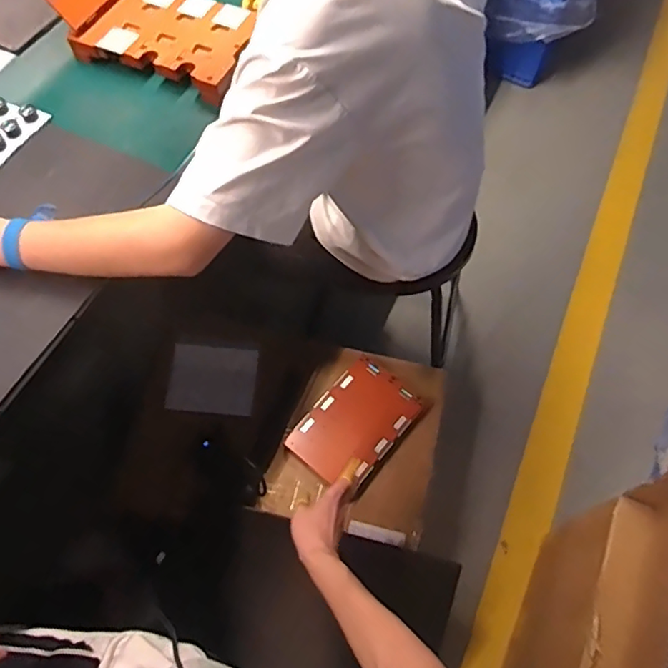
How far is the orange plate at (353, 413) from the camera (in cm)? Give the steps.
Edge pixels: (396, 377), (314, 473)
Actual span ≈ 24.8 cm
Span in pixels = √((396 - 314)² + (473 - 377)²) = 126 px
Focal length ≈ 550 px
Distance = focal length · actual span / span in pixels = 550 · 24.8 / 126 = 108.3 cm
